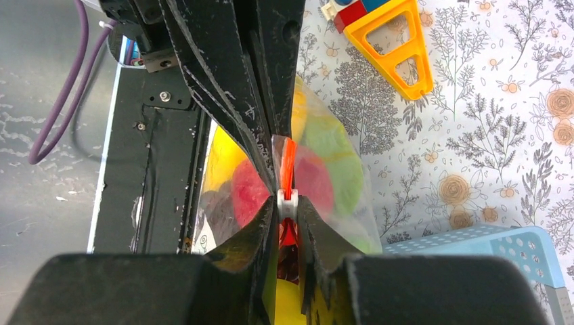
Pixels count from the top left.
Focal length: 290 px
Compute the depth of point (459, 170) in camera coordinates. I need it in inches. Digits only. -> 15.1
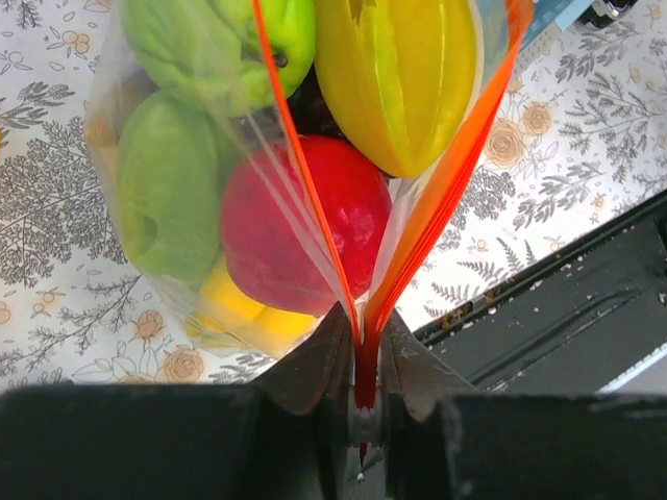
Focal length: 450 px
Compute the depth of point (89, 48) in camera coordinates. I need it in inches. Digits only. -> 13.0
